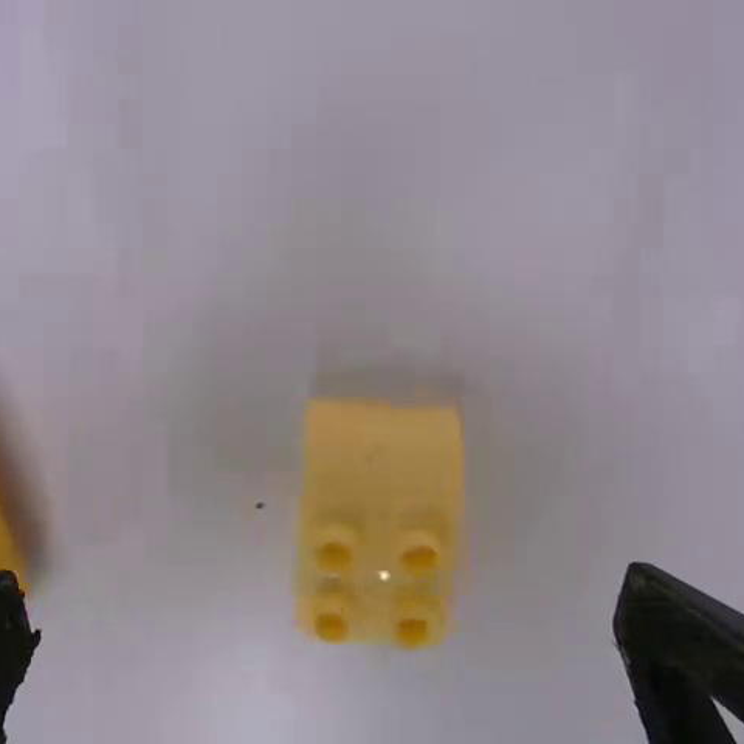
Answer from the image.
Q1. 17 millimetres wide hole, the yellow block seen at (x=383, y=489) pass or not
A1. No

